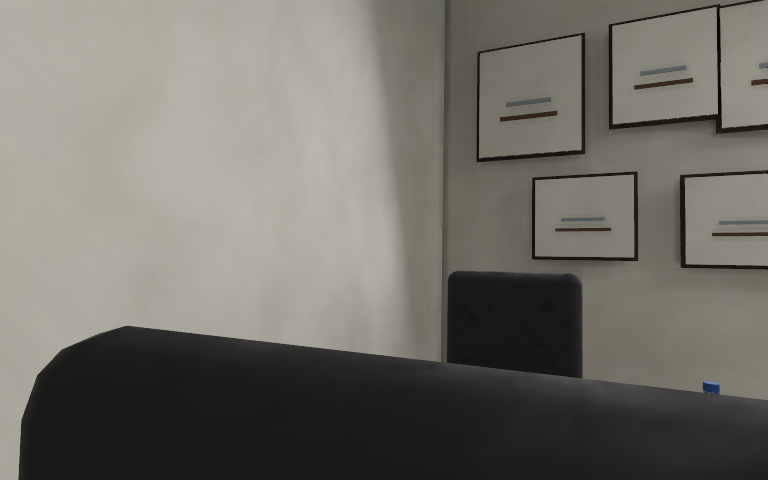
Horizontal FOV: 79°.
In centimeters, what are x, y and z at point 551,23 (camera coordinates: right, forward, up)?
(95.4, 264.3, 123.3)

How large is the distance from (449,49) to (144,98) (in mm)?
2279

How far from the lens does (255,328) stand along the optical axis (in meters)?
1.340

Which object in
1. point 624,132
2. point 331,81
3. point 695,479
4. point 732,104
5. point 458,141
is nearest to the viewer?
point 695,479

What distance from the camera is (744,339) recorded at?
219.4cm

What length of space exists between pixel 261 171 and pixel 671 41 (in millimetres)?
2173

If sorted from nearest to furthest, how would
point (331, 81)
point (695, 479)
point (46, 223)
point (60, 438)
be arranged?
point (695, 479), point (60, 438), point (46, 223), point (331, 81)

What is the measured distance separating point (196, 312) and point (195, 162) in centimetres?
37.1

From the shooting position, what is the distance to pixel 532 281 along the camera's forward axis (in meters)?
1.627

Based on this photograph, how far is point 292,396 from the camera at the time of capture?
0.155 m

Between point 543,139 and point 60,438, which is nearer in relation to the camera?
point 60,438

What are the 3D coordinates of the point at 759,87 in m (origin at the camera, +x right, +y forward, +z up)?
(1.738, 2.148, 0.706)

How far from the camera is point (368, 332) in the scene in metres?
1.975

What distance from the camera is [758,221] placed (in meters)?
2.121

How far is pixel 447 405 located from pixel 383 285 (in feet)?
6.493

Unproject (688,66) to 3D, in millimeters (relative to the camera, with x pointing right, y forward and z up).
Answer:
(1492, 2273, 850)

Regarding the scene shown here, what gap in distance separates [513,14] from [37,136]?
262.3 centimetres

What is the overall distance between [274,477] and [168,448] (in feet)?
0.152

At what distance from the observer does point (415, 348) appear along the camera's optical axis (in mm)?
2458

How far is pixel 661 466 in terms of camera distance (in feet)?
0.355

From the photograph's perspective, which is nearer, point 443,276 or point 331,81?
point 331,81

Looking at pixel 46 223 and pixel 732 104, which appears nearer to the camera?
pixel 46 223

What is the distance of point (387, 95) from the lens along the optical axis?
2.153 metres
